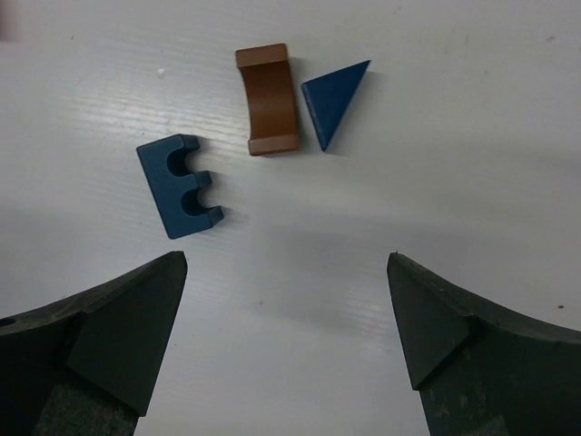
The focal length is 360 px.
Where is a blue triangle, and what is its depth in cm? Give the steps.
Position in the image: (329, 93)
Edges: (302, 83), (347, 106)
Apparent size = √((347 - 302)² + (106 - 83)²) = 51 px
Physical size ≈ 2.8 cm
Depth = focal length × physical size / apparent size = 360 × 2.8 / 51 = 19.8 cm
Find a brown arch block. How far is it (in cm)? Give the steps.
Position in the image: (263, 65)
Edges: (261, 46), (276, 153)
Apparent size = √((276 - 261)² + (153 - 46)²) = 108 px
Physical size ≈ 5.9 cm
Depth = focal length × physical size / apparent size = 360 × 5.9 / 108 = 19.7 cm
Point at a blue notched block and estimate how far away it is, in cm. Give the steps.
Position in the image: (174, 185)
Edges: (165, 139), (196, 231)
Apparent size = √((196 - 165)² + (231 - 139)²) = 97 px
Physical size ≈ 5.7 cm
Depth = focal length × physical size / apparent size = 360 × 5.7 / 97 = 21.2 cm
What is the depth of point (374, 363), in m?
0.259
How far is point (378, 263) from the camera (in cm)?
24.5
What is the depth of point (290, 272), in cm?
24.8
